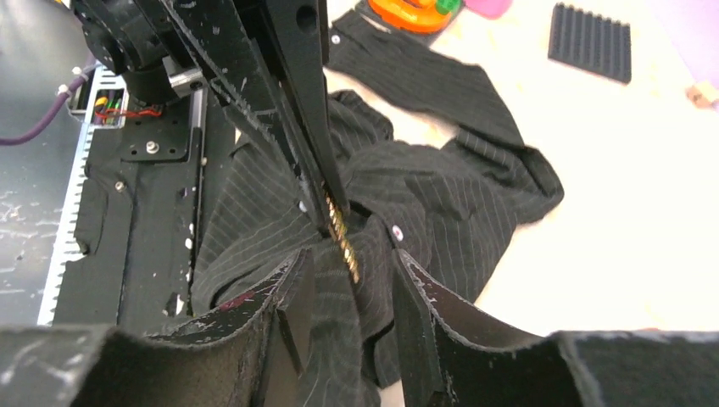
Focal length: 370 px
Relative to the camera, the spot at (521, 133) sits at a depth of 49.1 cm.
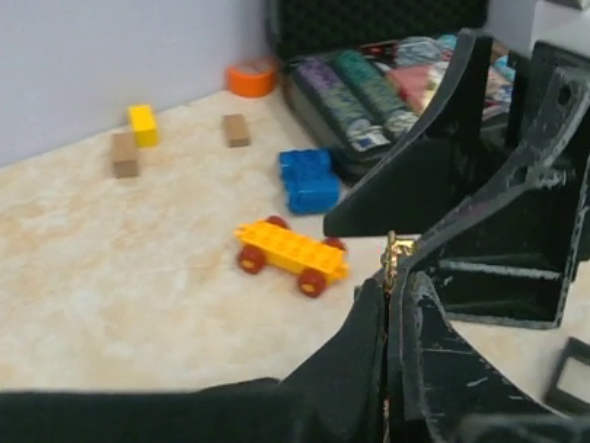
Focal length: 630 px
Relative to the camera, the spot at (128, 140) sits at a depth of 73.9 cm.
